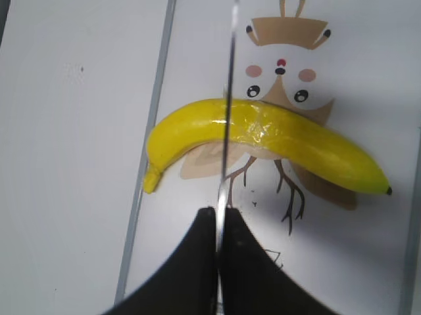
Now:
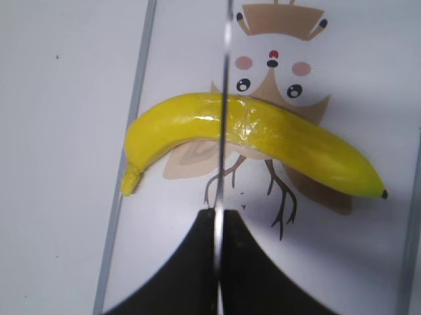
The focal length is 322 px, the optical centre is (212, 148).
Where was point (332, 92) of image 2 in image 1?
[337, 96]
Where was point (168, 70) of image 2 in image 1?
[184, 78]
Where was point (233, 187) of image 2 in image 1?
[244, 185]
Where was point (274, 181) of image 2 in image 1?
[283, 179]
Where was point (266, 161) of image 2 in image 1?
[275, 161]
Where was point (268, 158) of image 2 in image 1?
[277, 158]
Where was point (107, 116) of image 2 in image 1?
[128, 121]
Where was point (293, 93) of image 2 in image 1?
[299, 98]
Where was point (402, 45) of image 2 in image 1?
[401, 52]
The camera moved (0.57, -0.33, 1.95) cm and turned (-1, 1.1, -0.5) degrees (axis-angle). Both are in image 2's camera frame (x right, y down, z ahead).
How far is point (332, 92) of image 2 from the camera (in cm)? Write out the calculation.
Same point in image 1: (337, 96)
Lens distortion: small
Corrected for the turn = (337, 96) rotated by (1, -1.1, 0.5) degrees = (331, 92)
Disparity in x = 331 - 332 = -1 px, too small to triangulate
Estimated depth ≈ 23.0 cm
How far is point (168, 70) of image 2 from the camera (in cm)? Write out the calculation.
Same point in image 1: (184, 78)
Lens distortion: small
Corrected for the turn = (184, 78) rotated by (1, -1.1, 0.5) degrees = (178, 72)
Disparity in x = 178 - 168 = 10 px
Pixels from centre = 178 - 212 = -34 px
Depth = (focal length * move right - pixels from centre * move ahead) / disparity = (322 * 0.57 - (-34) * 1.95) / 10 = (183.54 - (-66.3)) / 10 = 249.84 / 10 = 25.0 cm
